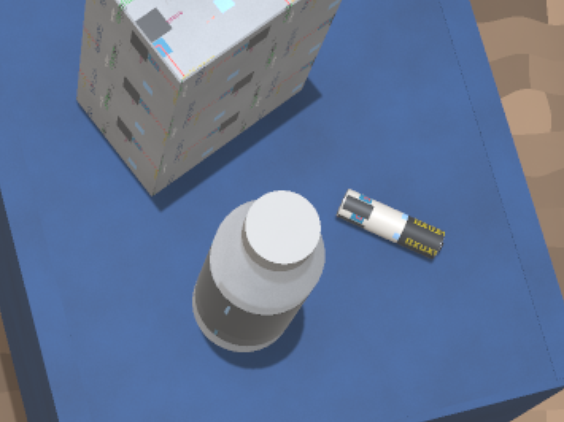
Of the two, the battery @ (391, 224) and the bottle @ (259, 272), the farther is the battery.
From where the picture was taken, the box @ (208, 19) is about 73 cm away.
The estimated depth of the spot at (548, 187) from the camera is 127 cm.
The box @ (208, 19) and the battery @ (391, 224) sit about 18 cm from each other.
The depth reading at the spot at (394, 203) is 90 cm.
